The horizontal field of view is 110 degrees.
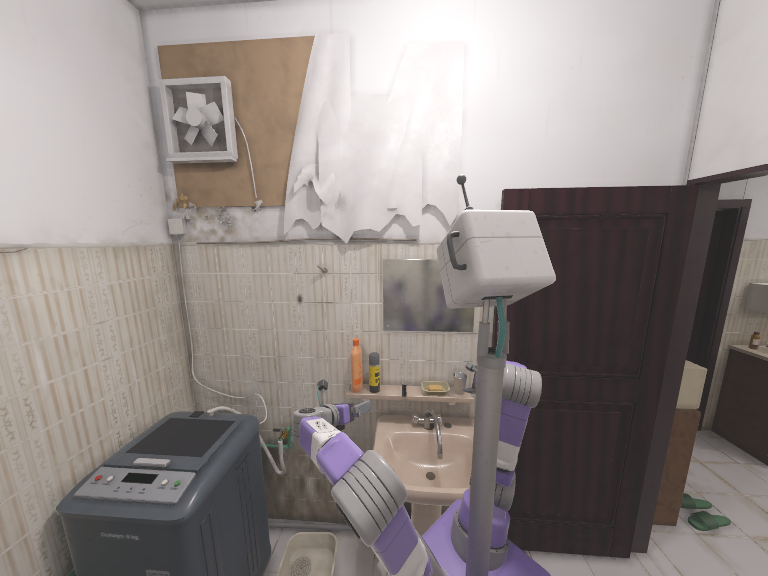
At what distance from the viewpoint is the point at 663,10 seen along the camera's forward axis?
3.781 feet

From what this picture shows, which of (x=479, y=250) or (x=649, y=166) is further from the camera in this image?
(x=649, y=166)

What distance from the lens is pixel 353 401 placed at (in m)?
1.588

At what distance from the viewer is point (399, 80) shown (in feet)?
4.107

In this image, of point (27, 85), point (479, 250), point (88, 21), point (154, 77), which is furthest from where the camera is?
point (154, 77)

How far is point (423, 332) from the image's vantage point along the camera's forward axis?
4.864ft

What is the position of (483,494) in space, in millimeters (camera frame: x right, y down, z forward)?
(219, 455, 596)

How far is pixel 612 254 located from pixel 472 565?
4.369 feet

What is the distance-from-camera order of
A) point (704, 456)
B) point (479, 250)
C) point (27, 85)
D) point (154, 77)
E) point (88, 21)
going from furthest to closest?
1. point (704, 456)
2. point (154, 77)
3. point (88, 21)
4. point (27, 85)
5. point (479, 250)

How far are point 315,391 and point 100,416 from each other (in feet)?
3.021

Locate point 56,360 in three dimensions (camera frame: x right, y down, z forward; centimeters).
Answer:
(-121.9, 27.0, 100.6)

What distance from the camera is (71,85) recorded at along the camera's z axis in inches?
41.13

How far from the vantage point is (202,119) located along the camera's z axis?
130.9cm

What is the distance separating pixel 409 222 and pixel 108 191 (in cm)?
135.0

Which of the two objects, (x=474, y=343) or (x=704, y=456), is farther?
(x=704, y=456)

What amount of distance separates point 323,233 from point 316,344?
0.624 m

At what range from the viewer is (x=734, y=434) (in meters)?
2.383

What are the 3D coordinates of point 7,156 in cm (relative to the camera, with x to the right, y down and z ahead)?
(-122.3, -42.7, 87.8)

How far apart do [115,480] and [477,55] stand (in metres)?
2.304

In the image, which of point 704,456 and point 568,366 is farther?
point 704,456

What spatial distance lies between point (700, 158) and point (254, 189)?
2.068 meters

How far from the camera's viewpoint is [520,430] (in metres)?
0.707

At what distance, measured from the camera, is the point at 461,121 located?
49.24 inches
